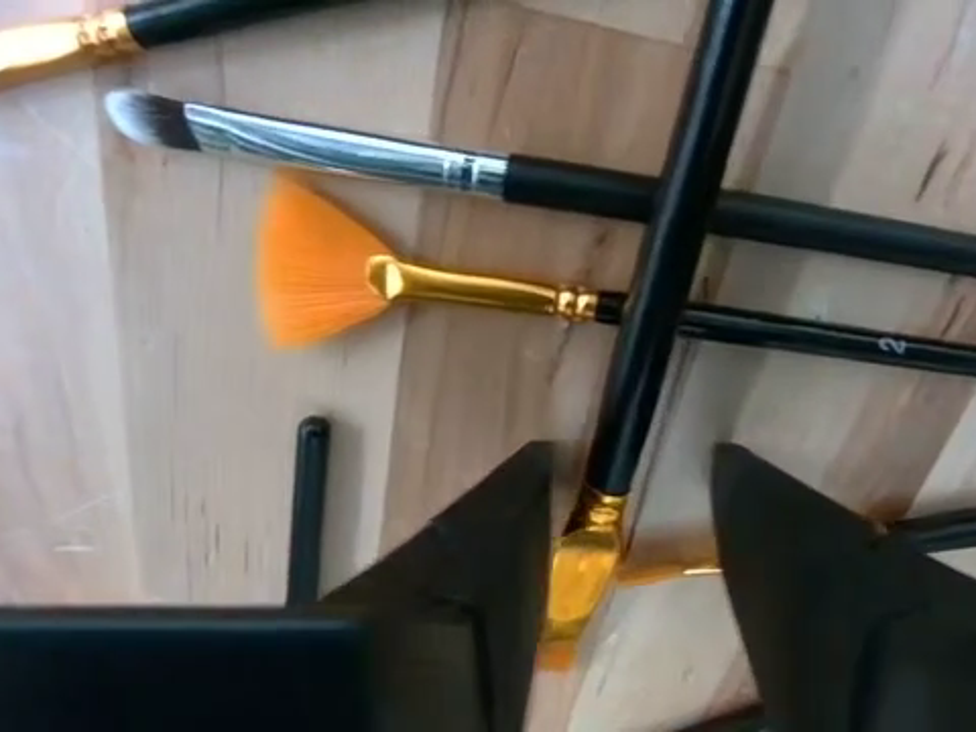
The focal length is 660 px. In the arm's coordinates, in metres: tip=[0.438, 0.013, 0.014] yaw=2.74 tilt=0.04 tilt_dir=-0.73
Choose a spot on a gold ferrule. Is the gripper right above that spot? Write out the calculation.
Gold ferrule: pixel (586, 560)
Spot straight below the gripper: (634, 486)
Error right in the picture ≈ -0.008 m
Error up in the picture ≈ -0.010 m
Picture right, in the arm's axes = (cos(yaw), sin(yaw)) = (cos(2.74), sin(2.74)) = (-0.920, 0.391)
Picture up, in the arm's axes = (-sin(yaw), cos(yaw)) = (-0.391, -0.920)
Move = error right · picture right + error up · picture up = -0.008 · (-0.920, 0.391) + (-0.010) · (-0.391, -0.920) = (0.011, 0.006) m
Target = tip + move = (0.438, 0.013) + (0.011, 0.006) = (0.449, 0.019) m
Length of the move = √(0.011² + 0.006²) = 0.013 m
Lined up (within 0.02 m)? 0.013 < 0.02, so yes
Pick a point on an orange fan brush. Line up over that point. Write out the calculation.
Orange fan brush: pixel (326, 265)
Spot straight below the gripper: (634, 486)
Error right in the picture ≈ -0.046 m
Error up in the picture ≈ 0.038 m
Picture right, in the arm's axes = (cos(yaw), sin(yaw)) = (cos(2.74), sin(2.74)) = (-0.920, 0.391)
Picture up, in the arm's axes = (-sin(yaw), cos(yaw)) = (-0.391, -0.920)
Move = error right · picture right + error up · picture up = -0.046 · (-0.920, 0.391) + 0.038 · (-0.391, -0.920) = (0.027, -0.053) m
Target = tip + move = (0.438, 0.013) + (0.027, -0.053) = (0.465, -0.040) m
Length of the move = √(0.027² + (-0.053)²) = 0.059 m
Lined up before the move (within 0.02 m)? 0.059 ≥ 0.02, so no
